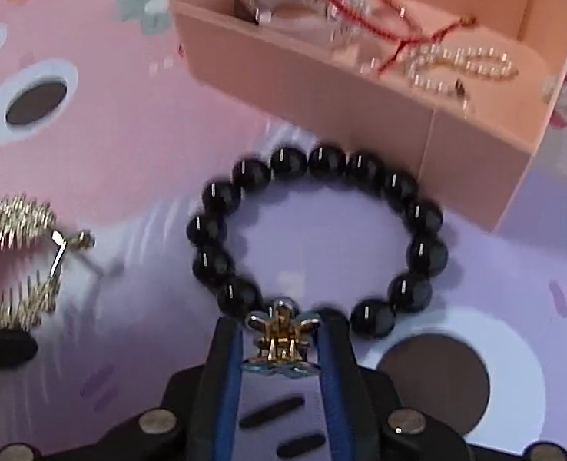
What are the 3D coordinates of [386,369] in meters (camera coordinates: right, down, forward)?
(0.034, 0.046, 0.148)

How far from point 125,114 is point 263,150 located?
0.077 m

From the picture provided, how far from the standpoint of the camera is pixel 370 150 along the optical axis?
18.2cm

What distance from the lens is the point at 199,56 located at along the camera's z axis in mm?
209

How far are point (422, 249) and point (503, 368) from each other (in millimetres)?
51

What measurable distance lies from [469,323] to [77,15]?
0.305 metres

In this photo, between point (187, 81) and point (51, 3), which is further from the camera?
point (51, 3)

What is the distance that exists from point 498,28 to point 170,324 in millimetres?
226

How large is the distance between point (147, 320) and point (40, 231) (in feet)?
0.197

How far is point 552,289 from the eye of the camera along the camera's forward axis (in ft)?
0.509

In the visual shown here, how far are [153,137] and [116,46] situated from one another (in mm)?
89

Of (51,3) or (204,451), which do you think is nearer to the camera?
(204,451)

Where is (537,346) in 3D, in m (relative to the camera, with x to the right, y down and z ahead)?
(0.089, 0.041, 0.145)

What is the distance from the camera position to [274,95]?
196mm

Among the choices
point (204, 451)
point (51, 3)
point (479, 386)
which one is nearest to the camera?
point (204, 451)

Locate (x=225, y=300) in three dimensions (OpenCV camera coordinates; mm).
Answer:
(-19, 23, 154)

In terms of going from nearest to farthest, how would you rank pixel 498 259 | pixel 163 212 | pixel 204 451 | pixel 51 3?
pixel 204 451, pixel 498 259, pixel 163 212, pixel 51 3

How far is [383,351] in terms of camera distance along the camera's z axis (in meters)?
0.151

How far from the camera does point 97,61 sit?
24.7cm

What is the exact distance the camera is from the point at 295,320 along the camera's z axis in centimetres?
12.1

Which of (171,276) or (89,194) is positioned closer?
(171,276)

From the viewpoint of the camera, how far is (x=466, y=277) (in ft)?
0.529

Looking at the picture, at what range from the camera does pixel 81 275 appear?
0.573 ft
